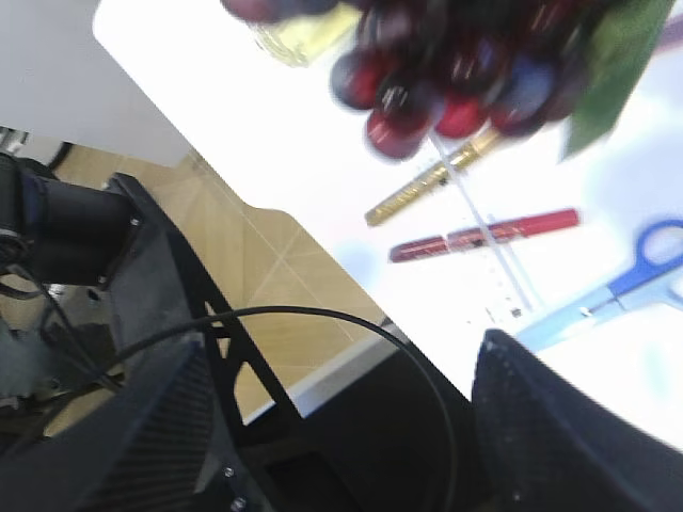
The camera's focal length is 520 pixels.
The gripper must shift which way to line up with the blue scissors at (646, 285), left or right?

Right

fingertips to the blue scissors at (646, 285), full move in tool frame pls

17.4cm right / 7.3cm down / 15.1cm forward

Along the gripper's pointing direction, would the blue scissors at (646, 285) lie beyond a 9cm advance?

Yes

